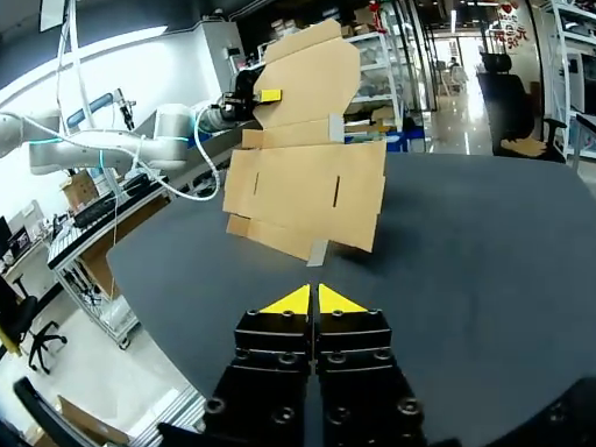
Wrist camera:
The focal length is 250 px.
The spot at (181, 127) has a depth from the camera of 50.7 cm.
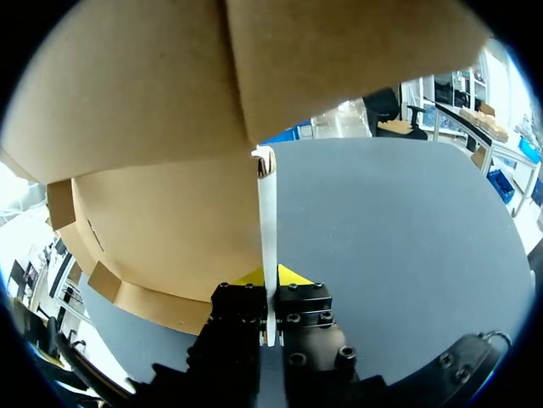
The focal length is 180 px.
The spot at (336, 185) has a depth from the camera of 32.5 cm.
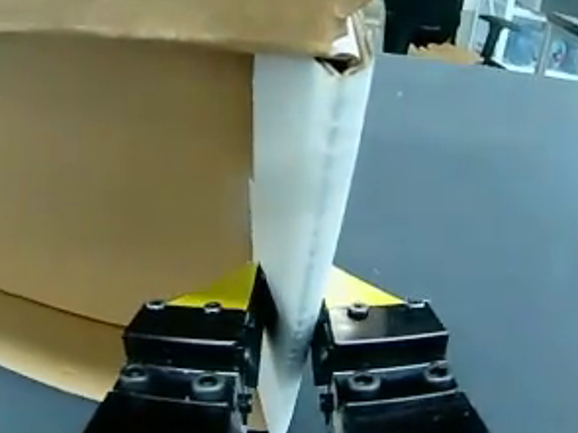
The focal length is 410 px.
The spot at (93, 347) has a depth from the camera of 14.7 cm.
